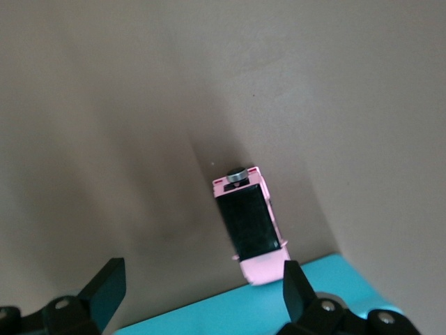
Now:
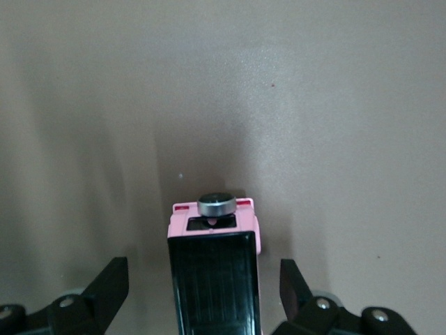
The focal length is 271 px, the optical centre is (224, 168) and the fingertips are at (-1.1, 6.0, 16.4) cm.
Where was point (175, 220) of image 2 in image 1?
[217, 188]
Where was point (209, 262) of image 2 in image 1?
[240, 204]
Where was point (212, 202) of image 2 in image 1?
[234, 173]
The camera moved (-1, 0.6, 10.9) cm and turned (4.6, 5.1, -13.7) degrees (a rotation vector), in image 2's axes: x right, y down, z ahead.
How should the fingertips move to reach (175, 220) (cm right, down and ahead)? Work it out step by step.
Match in image 1: (217, 188)
Lens distortion: small, but the shift is too small to rely on once the turn is undone
Depth by eye: about 14.6 cm
Right of the camera = (x - centre x) * depth / focal length = (175 - 224) * 14.6 / 271 = -2.6 cm
Down from the camera = (y - centre y) * depth / focal length = (220 - 168) * 14.6 / 271 = 2.8 cm
From the fingertips = (right, down, depth) - fingertips = (-2.6, 2.8, 14.6) - (-1.1, 6.0, 16.4) = (-1.5, -3.2, -1.8) cm
Is that point where the fingertips would close? no
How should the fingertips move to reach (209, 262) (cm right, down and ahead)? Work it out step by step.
Match in image 1: (240, 204)
Lens distortion: small
Corrected for the turn = (240, 204) rotated by (-4.6, -5.1, 13.7) degrees = (204, 226)
Shift in y = 226 - 262 = -36 px
Pixels from centre = 226 - 168 = 58 px
Depth = (focal length * move down - pixels from centre * move ahead) / shift = (271 * 0.6 - 58 * 10.9) / (-36) = (162.6 - 632.2) / (-36) = -469.6 / (-36) = 13.0 cm
Right of the camera = (x - centre x) * depth / focal length = (209 - 224) * 13.0 / 271 = -0.7 cm
Down from the camera = (y - centre y) * depth / focal length = (262 - 168) * 13.0 / 271 = 4.5 cm
From the fingertips = (right, down, depth) - fingertips = (-0.7, 4.5, 13.0) - (-1.1, 6.0, 16.4) = (0.4, -1.5, -3.4) cm
Is that point where the fingertips would close? no
